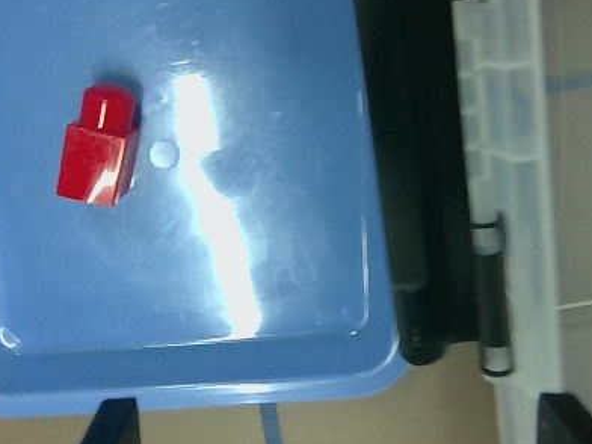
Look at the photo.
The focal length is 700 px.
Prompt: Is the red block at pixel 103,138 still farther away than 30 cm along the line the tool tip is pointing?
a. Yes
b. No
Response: b. No

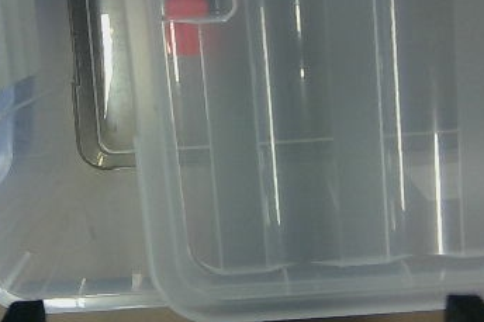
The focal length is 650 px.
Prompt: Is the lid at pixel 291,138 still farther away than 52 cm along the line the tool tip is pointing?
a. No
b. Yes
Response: a. No

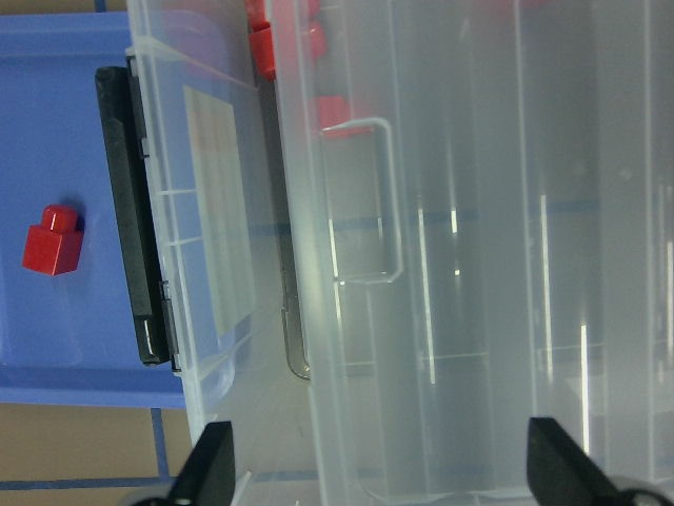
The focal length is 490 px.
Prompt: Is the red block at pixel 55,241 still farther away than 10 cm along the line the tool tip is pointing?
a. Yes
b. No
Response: a. Yes

